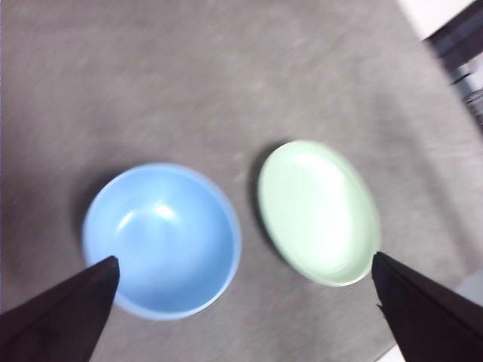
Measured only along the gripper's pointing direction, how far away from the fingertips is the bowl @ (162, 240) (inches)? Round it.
8
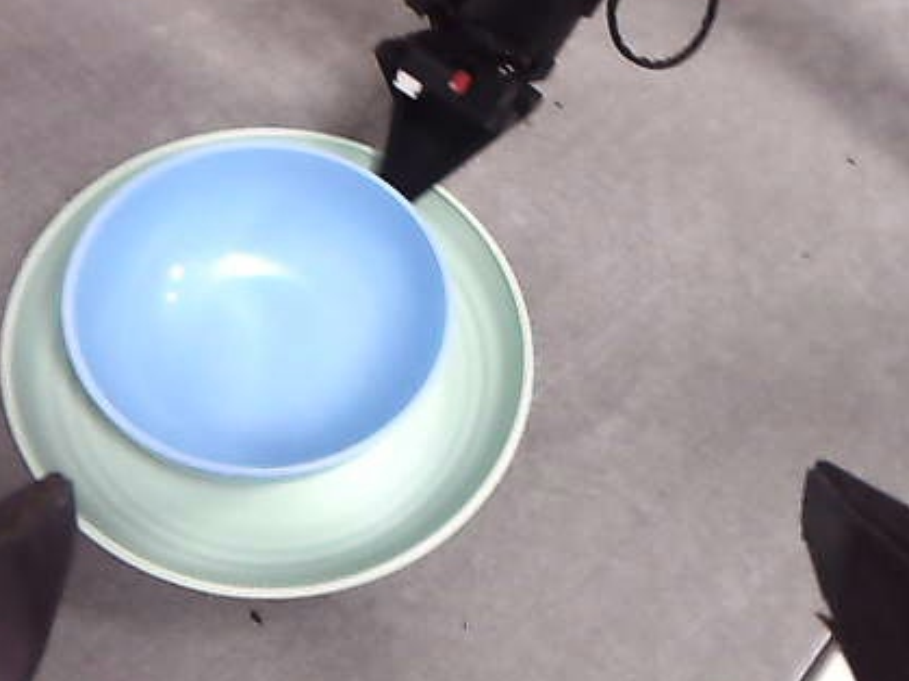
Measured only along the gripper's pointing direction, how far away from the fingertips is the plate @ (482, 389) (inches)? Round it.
10
